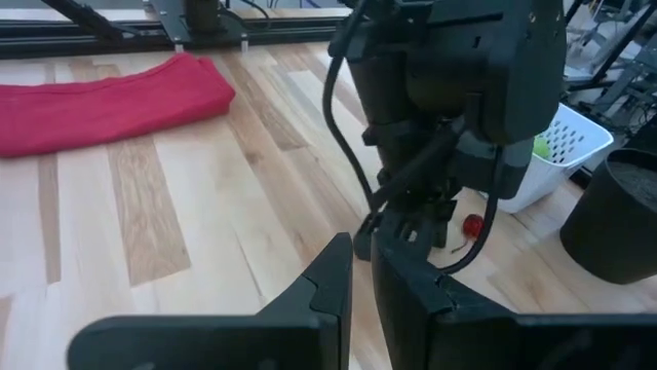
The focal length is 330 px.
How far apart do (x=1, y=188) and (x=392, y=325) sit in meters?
0.379

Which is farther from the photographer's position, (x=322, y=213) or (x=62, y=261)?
(x=322, y=213)

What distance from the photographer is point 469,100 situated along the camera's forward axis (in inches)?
6.68

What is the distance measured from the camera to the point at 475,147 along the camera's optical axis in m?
0.226

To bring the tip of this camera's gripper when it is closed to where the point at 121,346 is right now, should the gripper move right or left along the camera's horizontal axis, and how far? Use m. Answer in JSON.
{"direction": "left", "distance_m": 0.033}

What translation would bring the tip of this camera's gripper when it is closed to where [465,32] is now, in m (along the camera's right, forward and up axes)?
(0.058, 0.059, 0.097)

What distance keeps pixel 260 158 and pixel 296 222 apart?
0.099 meters

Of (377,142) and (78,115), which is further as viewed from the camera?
(78,115)

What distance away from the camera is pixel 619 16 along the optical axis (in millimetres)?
2769

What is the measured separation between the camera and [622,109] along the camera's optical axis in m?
2.377

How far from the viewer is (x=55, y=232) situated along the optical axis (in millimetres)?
277

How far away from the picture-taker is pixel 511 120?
6.43 inches

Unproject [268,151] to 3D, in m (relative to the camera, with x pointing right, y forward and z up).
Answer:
(-0.073, 0.395, 0.042)

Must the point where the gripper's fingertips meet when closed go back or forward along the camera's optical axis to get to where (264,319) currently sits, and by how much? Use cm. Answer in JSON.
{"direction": "back", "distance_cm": 7.4}

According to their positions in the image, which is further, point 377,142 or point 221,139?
point 221,139

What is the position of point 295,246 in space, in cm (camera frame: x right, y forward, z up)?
(-3.3, 30.8, -5.4)

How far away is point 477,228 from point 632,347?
334mm

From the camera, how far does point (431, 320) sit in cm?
6.1

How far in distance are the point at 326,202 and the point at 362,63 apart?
0.554 ft

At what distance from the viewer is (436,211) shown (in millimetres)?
259

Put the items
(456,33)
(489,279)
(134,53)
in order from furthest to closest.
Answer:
1. (134,53)
2. (489,279)
3. (456,33)

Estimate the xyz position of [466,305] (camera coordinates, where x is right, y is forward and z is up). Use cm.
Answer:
(2.5, 6.0, -2.1)

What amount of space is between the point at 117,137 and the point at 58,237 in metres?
0.131

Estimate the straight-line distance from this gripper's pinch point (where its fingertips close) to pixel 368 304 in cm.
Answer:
18.8

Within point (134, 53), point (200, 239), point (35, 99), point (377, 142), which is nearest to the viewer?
point (377, 142)

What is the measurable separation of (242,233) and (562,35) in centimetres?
27.1

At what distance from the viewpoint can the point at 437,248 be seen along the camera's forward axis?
335mm
